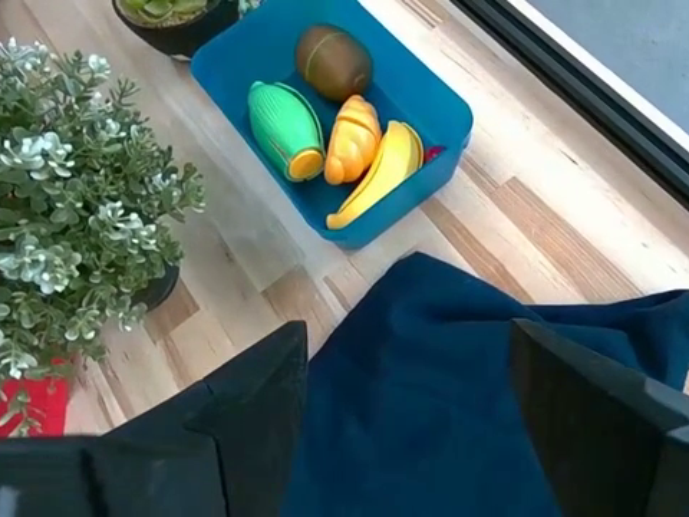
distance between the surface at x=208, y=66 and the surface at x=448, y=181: 200 mm
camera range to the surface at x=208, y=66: 354 mm
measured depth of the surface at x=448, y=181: 351 mm
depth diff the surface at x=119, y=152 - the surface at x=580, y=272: -67 mm
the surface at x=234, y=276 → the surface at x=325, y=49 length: 186 mm
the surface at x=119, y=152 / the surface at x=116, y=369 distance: 188 mm
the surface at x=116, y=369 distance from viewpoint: 359 mm
